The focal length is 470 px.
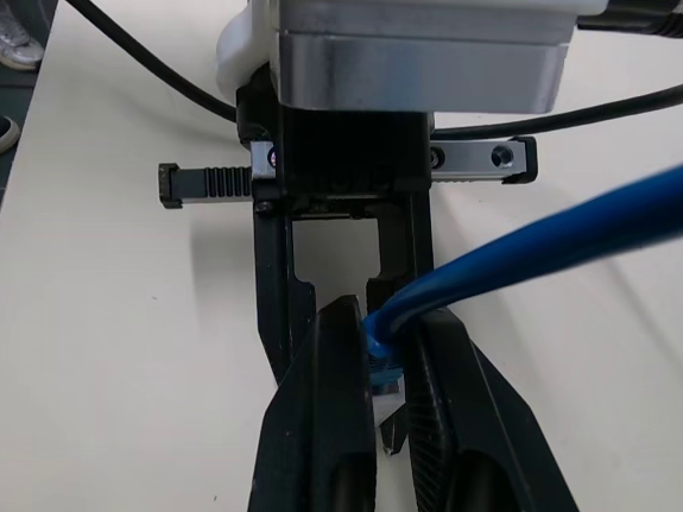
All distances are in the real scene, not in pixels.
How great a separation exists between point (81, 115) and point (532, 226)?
0.207m

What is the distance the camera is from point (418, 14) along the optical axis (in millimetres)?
66

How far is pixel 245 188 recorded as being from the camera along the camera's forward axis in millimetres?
132

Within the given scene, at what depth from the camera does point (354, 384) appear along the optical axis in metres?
0.066

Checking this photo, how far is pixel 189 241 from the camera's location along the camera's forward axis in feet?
0.577

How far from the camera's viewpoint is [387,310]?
3.01 inches

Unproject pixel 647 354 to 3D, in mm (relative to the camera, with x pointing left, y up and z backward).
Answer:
(-118, -38, -181)

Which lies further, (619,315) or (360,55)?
(619,315)

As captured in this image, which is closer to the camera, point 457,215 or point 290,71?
point 290,71

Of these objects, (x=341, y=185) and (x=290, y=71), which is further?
(x=341, y=185)

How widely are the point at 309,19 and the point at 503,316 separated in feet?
0.470

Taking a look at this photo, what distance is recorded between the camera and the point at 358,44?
0.223 feet

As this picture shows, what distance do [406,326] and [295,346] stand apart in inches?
1.97

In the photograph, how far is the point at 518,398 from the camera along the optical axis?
2.64 inches

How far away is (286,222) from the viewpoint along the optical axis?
12.3 centimetres

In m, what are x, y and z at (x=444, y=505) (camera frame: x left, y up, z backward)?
(-0.014, -0.034, -0.063)

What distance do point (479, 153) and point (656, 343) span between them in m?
0.119
